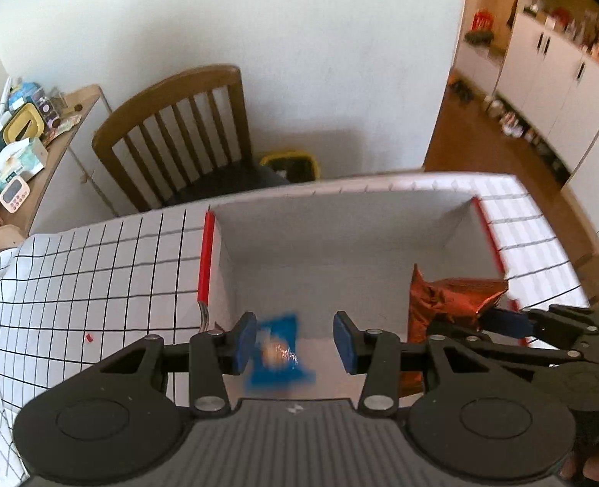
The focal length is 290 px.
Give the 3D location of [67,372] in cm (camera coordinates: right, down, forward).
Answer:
(-32.6, 17.9, 27.3)

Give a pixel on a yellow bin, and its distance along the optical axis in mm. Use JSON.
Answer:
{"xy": [293, 165], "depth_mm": 1144}

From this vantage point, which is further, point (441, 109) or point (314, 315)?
point (441, 109)

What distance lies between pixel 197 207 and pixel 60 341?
303 millimetres

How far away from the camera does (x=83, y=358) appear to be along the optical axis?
287mm

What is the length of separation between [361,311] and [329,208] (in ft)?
0.404

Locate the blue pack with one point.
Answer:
[280, 350]

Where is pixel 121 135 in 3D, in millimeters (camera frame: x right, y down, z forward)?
(-463, -286, 611)

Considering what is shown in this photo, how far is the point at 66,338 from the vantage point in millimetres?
300

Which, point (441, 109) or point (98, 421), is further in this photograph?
point (441, 109)

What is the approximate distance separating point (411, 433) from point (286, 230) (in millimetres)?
262

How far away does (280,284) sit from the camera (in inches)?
13.19

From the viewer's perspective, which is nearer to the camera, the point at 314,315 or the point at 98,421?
the point at 98,421

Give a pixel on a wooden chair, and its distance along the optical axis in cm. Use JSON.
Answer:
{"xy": [177, 135], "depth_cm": 77.8}

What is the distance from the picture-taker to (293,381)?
0.276 metres

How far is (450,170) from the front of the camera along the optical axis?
4.939 ft

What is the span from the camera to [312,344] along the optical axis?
0.973 feet

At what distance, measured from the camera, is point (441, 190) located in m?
0.264

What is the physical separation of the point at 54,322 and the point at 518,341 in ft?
1.927

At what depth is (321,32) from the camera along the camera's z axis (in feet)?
2.424
